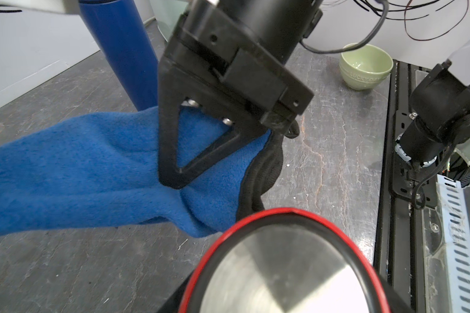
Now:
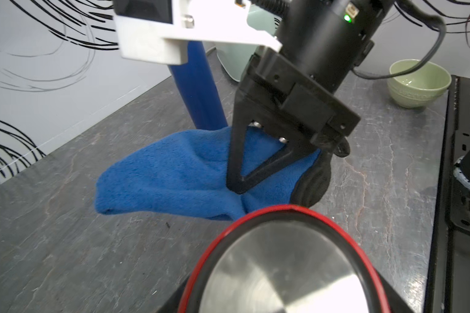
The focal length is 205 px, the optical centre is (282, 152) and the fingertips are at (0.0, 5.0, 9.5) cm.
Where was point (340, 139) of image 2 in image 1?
[293, 118]
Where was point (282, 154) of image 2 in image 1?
[227, 138]
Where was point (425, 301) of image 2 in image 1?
[373, 260]
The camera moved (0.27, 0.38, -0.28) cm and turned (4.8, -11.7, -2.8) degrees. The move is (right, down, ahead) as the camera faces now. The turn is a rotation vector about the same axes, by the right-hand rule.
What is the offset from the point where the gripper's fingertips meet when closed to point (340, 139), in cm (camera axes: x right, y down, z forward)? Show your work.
In image 1: (293, 118)
Lens distortion: small
Corrected for the turn = (293, 118) rotated by (-4.8, 11.7, 2.8) degrees = (337, 136)
Parallax in x = 337 - 340 = -3 px, too small to triangulate
Estimated depth: about 12.6 cm
Right of the camera = (x - centre x) * depth / focal length = (340 - 282) * 12.6 / 205 = 3.6 cm
Down from the camera = (y - centre y) * depth / focal length = (139 - 152) * 12.6 / 205 = -0.8 cm
Offset = (right, down, depth) - fingertips = (3.6, -0.8, 12.6) - (0.0, 5.0, 9.5) = (3.6, -5.8, 3.1) cm
Would the fingertips close on that exact spot? no
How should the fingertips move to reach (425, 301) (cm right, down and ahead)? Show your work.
In image 1: (373, 260)
Lens distortion: small
Corrected for the turn = (373, 260) rotated by (-4.8, 11.7, 2.8) degrees = (429, 305)
Parallax in x = 429 - 425 = 4 px, too small to triangulate
Estimated depth: about 24.2 cm
Right of the camera: about 16.9 cm
Down from the camera: about 16.5 cm
Offset = (right, down, depth) - fingertips = (16.9, 16.5, 24.2) - (0.0, 5.0, 9.5) = (16.9, 11.5, 14.7) cm
Would the fingertips close on that exact spot? no
